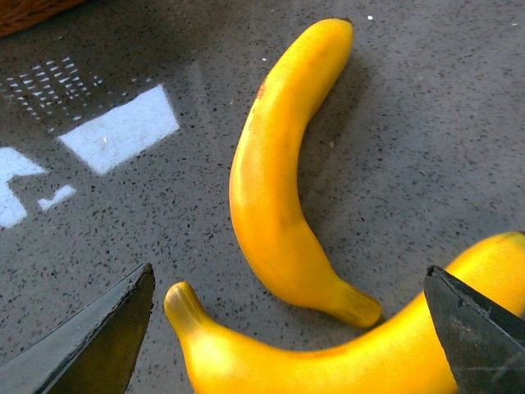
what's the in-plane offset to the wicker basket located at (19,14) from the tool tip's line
16.5 centimetres left, then 6.9 centimetres up
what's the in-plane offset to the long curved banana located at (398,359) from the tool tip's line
4.9 centimetres right, then 5.6 centimetres down
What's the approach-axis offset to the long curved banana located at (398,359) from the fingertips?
~0.9 centimetres
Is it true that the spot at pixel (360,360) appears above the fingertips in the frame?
no
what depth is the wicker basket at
~20.9 centimetres
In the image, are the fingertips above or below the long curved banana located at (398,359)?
above
